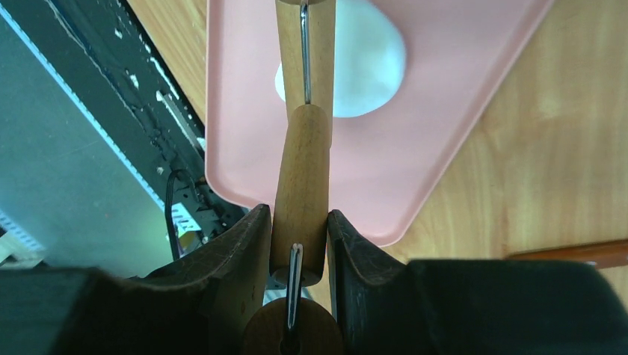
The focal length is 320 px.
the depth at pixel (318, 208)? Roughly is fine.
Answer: 0.13 metres
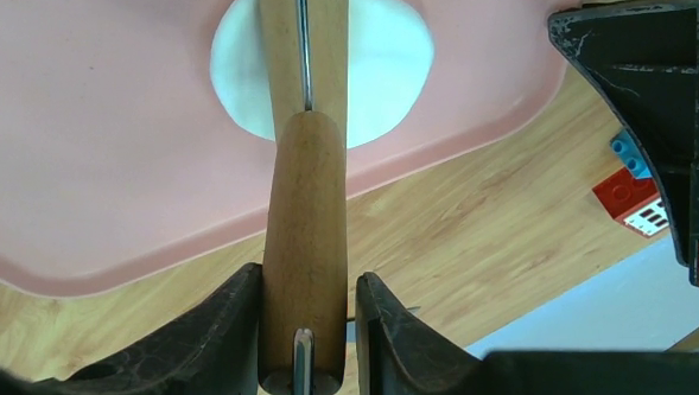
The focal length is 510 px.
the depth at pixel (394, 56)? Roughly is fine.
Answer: 0.21 metres
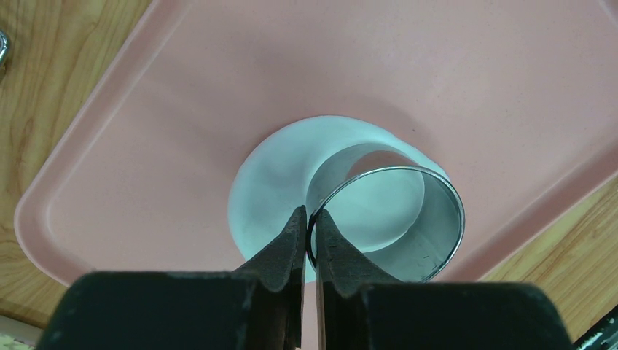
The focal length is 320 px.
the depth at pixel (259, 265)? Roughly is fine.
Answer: 0.08 metres
